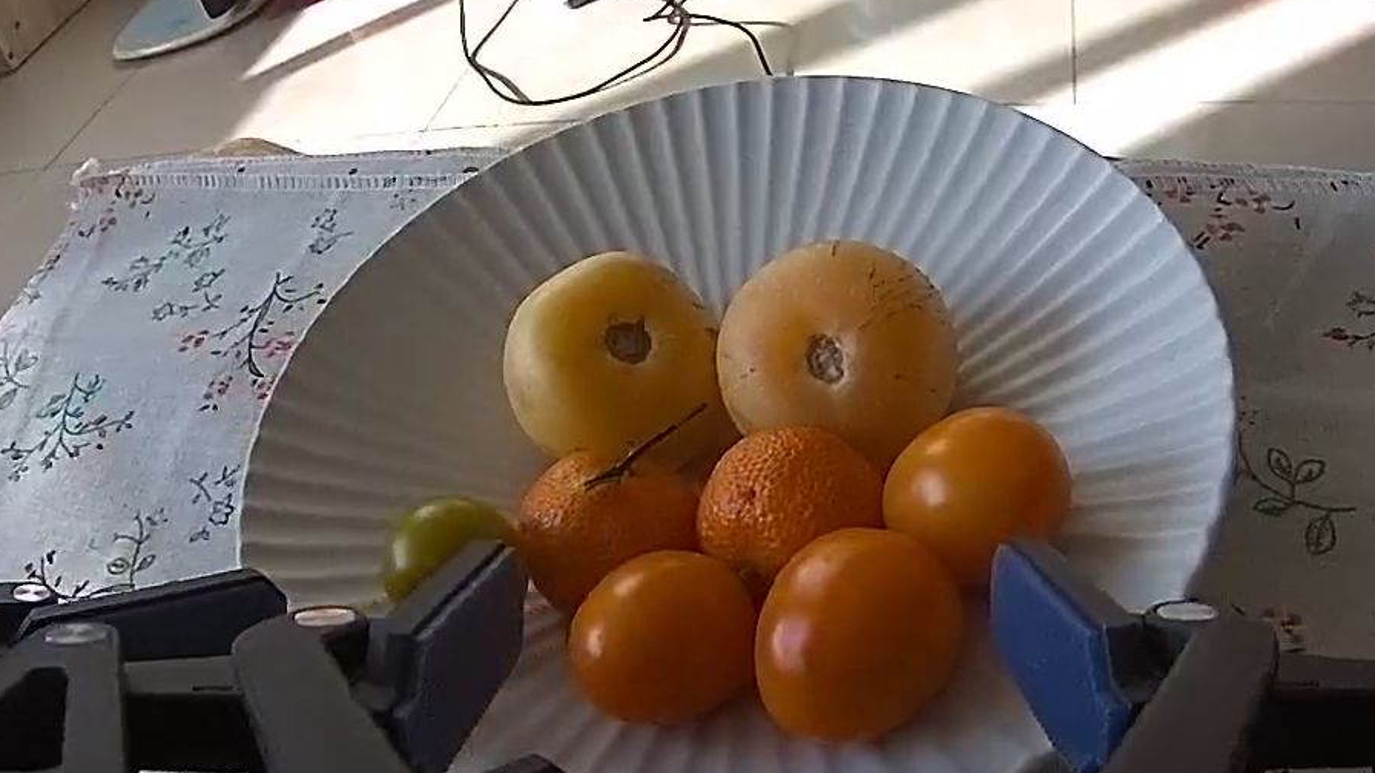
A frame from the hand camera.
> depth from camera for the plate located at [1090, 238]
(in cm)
About 24.2cm
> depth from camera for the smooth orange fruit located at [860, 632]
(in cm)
About 17.0cm
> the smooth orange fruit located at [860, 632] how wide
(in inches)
About 1.3in
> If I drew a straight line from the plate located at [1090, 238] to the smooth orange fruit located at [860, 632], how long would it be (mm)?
About 112mm
